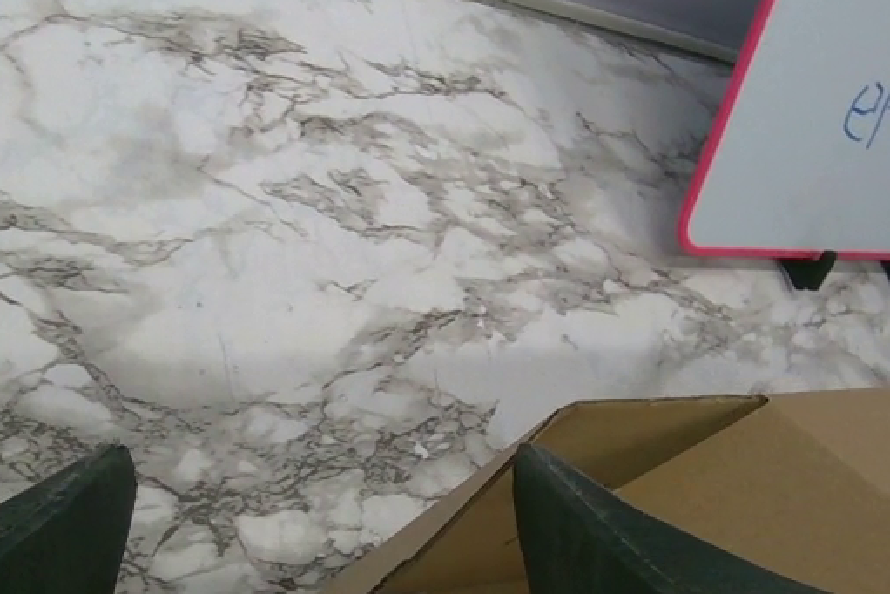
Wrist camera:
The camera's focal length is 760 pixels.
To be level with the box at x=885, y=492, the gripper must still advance 0.01 m.
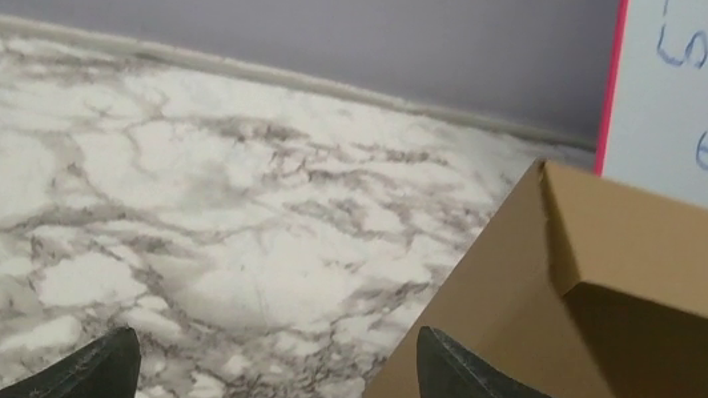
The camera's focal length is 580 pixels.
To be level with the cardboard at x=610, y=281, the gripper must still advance 0.03 m.
